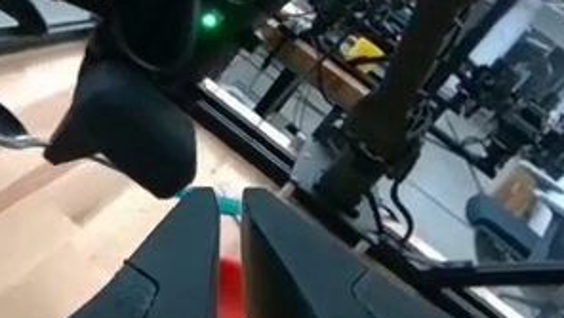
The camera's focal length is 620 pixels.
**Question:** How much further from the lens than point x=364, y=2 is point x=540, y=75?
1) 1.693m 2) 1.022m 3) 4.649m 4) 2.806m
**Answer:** 4

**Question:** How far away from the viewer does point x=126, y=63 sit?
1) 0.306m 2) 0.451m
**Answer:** 1

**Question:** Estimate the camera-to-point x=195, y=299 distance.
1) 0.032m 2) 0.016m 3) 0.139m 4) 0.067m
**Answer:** 4

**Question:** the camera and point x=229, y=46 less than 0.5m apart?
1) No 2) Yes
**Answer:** 2

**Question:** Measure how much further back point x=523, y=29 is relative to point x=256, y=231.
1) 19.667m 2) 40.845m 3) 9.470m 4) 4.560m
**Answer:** 4

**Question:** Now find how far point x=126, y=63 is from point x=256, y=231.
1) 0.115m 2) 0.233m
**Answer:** 2

